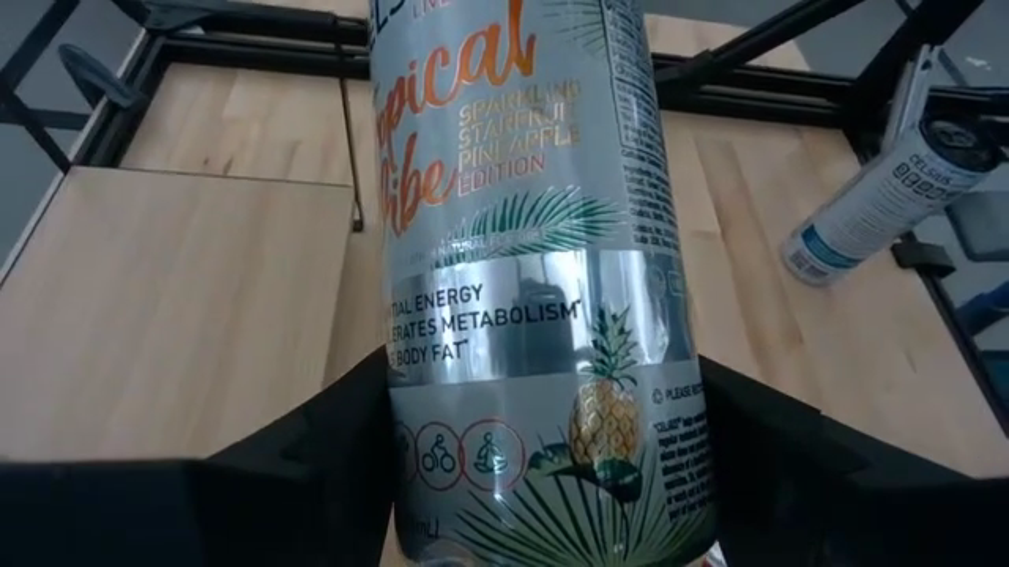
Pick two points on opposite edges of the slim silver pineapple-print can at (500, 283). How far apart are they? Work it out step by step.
Physical size ≈ 5.0 cm
Opposite edges: (386, 290), (682, 273)
Size in pixels = √((682 - 386)² + (290 - 273)²) = 296 px
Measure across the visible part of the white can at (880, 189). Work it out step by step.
Physical size ≈ 5.6 cm
Opposite edges: (865, 167), (908, 229)
Size in pixels = √((908 - 865)² + (229 - 167)²) = 75 px
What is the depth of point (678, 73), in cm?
52.3
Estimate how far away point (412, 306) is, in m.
0.082
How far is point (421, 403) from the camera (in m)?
0.078
